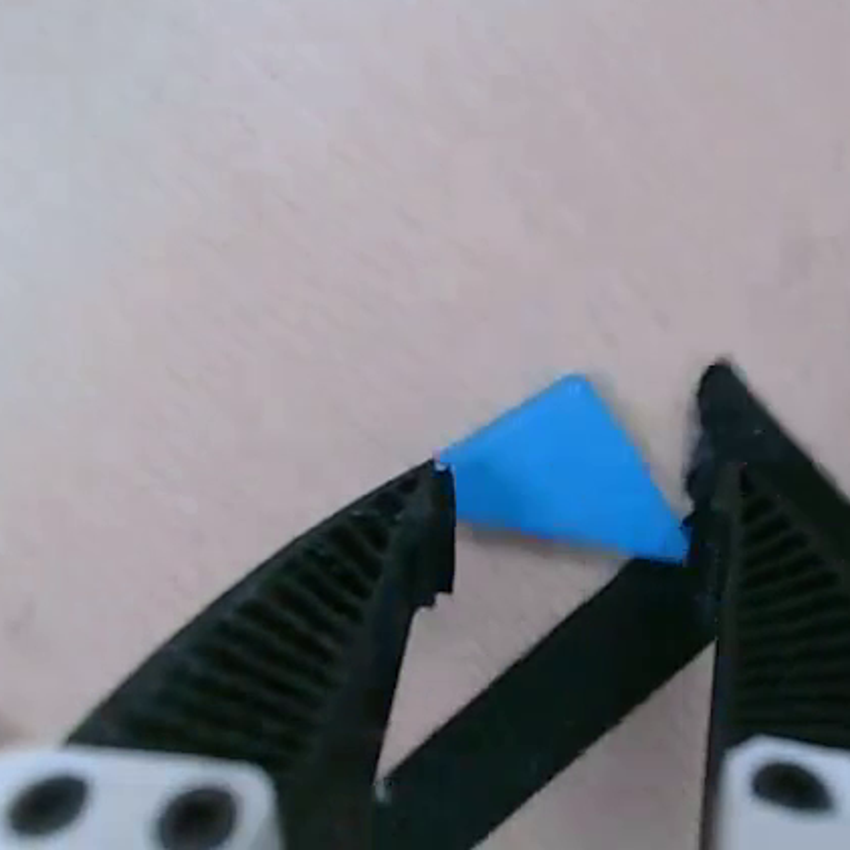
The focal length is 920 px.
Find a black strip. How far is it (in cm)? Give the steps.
Location: (639, 628)
Endpoints: (503, 673), (576, 756)
Size in pixels = √((576 - 503)² + (756 - 673)²) = 111 px
Physical size ≈ 1.8 cm
Distance from the camera = focal length × physical size / size in pixels = 920 × 1.8 / 111 = 14.9 cm
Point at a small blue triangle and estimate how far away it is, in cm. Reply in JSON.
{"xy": [554, 471], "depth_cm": 13.7}
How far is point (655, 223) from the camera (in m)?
0.141
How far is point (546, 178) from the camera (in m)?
0.139
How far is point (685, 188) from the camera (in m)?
0.141
